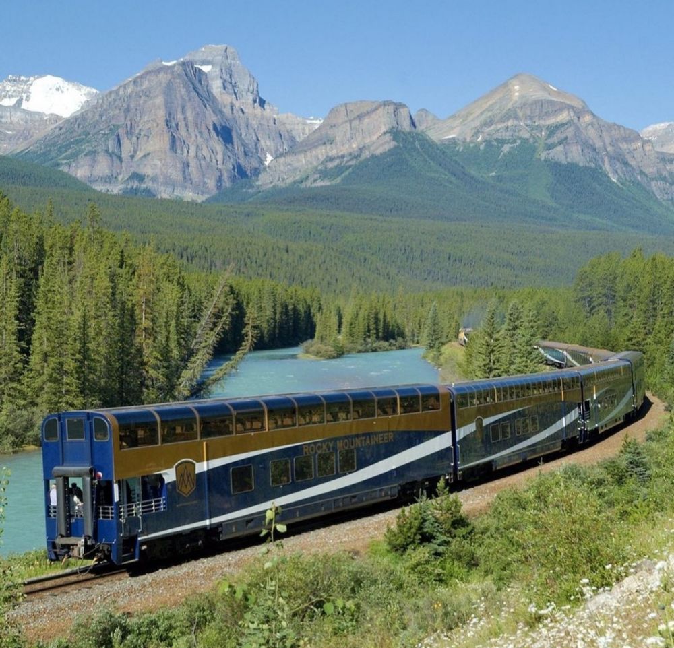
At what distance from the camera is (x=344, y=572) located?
21.6 metres

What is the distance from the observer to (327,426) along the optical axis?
96.0 ft

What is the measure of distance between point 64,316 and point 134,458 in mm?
53620

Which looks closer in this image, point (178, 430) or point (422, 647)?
point (422, 647)

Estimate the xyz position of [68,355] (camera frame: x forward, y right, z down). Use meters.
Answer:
(69.81, -20.23, 2.41)

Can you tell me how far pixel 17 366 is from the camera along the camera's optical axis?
72.1m

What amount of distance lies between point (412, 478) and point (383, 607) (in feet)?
44.8

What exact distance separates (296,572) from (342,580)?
2.05 metres

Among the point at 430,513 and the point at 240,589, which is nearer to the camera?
the point at 240,589

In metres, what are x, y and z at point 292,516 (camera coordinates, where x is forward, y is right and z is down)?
(28.09, -1.36, 5.85)

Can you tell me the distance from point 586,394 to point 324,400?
23.9 meters

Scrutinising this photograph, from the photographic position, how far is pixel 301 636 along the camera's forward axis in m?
17.6

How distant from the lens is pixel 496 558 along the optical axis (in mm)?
25906

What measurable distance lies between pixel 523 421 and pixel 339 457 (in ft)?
46.0

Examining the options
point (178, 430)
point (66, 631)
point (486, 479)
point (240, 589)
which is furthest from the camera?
point (486, 479)

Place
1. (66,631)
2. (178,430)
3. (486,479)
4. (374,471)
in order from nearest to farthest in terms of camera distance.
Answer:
(66,631), (178,430), (374,471), (486,479)

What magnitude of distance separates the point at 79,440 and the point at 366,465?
10.9 meters

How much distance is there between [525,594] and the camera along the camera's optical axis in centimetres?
1698

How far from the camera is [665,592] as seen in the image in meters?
13.0

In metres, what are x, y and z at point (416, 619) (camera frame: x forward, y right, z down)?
(18.11, 1.55, 5.77)

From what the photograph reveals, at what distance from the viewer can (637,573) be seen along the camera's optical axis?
640 inches

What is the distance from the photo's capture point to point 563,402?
45.5 metres
